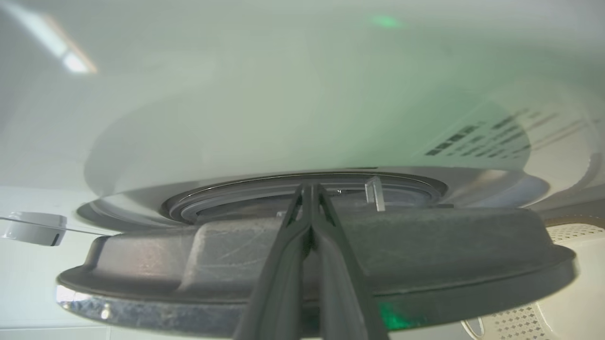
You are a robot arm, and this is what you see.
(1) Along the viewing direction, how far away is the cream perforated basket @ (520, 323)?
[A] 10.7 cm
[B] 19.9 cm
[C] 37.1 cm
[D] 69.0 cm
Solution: C
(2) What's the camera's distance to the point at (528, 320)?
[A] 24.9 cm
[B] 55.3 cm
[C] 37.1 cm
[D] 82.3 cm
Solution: C
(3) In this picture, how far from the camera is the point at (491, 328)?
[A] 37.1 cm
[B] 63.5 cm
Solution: A
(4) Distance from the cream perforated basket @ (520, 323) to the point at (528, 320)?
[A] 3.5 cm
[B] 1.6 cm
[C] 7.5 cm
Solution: B
